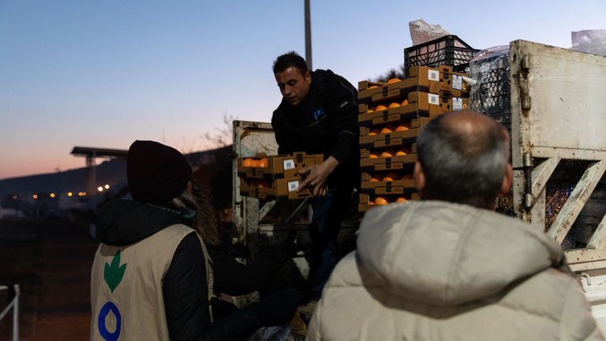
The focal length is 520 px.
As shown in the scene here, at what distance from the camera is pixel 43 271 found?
63.9 feet

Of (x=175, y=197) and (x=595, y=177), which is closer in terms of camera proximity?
(x=175, y=197)

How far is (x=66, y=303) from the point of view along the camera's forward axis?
13.8 m

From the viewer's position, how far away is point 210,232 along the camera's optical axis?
14.9 ft

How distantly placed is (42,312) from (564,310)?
13748mm

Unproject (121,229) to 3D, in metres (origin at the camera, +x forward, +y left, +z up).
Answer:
(2.53, 0.87, -0.28)

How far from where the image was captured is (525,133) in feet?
11.5

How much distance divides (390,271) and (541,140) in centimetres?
276

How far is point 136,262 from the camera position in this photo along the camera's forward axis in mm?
2479

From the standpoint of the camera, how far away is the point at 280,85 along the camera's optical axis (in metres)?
5.05

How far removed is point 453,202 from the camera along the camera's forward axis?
57.1 inches

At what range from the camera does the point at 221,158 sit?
27172 millimetres

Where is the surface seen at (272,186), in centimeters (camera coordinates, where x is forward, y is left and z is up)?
(469, 27, -15)

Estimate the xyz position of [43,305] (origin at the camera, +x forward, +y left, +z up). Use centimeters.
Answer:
(1367, 679, -351)

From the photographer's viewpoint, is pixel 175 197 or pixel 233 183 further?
pixel 233 183

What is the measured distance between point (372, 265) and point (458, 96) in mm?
3390

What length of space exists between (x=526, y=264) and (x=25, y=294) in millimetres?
16916

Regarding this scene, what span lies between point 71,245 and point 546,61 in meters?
29.4

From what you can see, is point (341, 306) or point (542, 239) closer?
point (542, 239)

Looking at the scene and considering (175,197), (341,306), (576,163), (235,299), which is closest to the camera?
(341,306)

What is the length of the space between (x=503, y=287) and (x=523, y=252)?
10 cm

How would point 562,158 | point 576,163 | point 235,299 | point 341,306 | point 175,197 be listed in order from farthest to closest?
point 235,299 → point 576,163 → point 562,158 → point 175,197 → point 341,306

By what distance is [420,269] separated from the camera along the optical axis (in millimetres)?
1240
